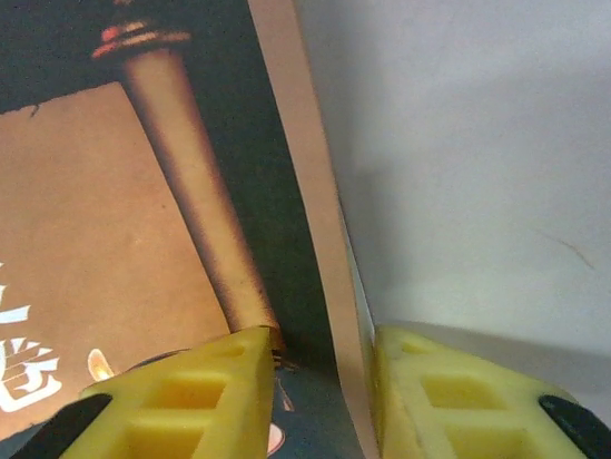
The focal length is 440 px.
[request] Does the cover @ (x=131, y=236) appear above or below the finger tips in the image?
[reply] above
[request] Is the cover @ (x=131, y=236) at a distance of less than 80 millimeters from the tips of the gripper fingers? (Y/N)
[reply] Y
